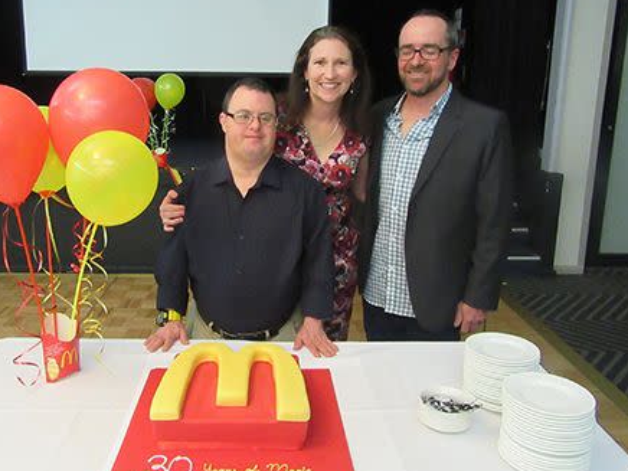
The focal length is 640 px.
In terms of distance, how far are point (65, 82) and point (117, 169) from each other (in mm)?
329

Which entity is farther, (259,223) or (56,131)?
(259,223)

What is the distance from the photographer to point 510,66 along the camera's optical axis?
503cm

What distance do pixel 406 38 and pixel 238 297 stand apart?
904 mm

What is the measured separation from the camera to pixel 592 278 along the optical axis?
186 inches

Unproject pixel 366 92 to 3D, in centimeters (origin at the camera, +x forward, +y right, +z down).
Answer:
(208, 17, -46)

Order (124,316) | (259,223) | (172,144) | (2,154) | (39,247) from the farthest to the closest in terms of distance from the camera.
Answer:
(172,144) > (39,247) > (124,316) > (259,223) > (2,154)

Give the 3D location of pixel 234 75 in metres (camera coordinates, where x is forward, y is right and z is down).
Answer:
(5.34, -0.67, -1.33)

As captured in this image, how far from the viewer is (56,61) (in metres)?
5.15

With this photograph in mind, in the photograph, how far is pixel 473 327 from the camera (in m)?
2.06

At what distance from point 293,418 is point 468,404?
39 cm

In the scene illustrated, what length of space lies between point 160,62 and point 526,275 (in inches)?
129

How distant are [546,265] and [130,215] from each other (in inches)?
159

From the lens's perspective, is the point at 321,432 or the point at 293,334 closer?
the point at 321,432

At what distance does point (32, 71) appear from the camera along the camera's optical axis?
16.9 feet

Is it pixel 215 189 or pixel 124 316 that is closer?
pixel 215 189

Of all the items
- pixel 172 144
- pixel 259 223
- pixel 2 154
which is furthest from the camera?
pixel 172 144

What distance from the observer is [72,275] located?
15.4ft

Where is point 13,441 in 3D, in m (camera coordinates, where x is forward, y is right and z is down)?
(1.17, -0.57, 0.39)

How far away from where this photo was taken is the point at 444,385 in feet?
4.69

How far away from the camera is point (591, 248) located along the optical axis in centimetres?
487

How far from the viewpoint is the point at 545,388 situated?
123 centimetres

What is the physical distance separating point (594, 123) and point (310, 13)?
2.26 metres
